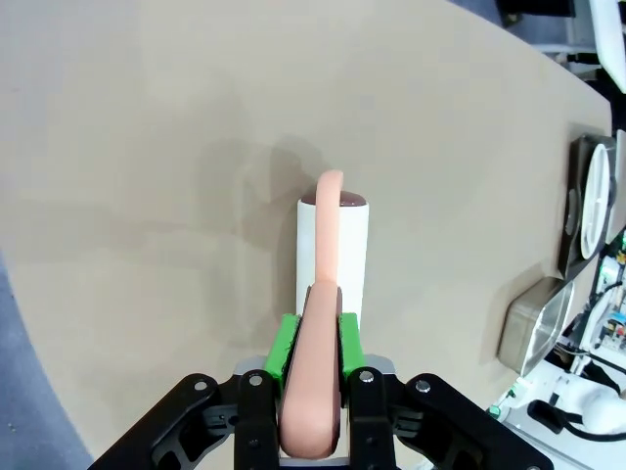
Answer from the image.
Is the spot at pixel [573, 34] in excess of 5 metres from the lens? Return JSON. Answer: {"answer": false}
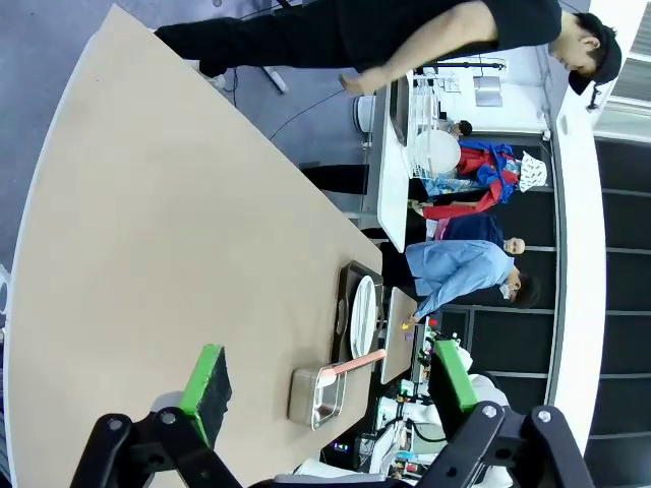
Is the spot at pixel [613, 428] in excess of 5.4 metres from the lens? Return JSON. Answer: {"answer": false}
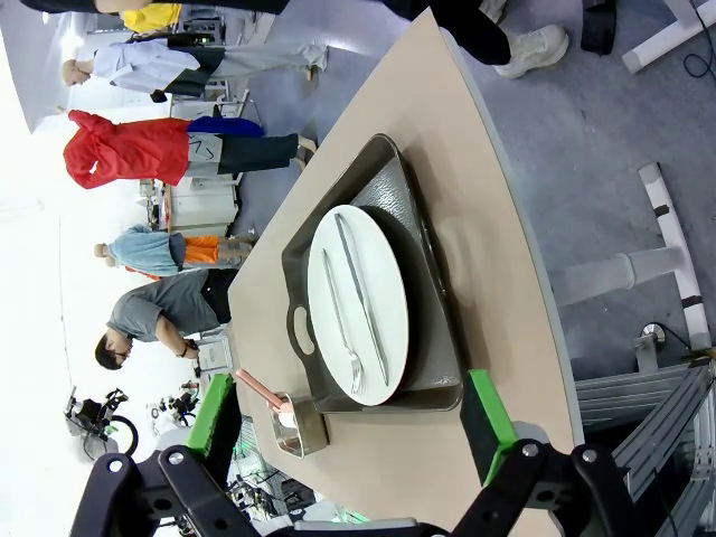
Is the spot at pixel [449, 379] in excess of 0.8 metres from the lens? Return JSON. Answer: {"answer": false}
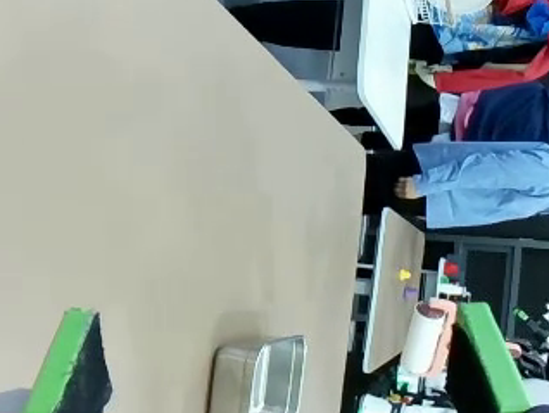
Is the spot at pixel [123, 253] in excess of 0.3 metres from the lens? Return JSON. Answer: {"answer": true}
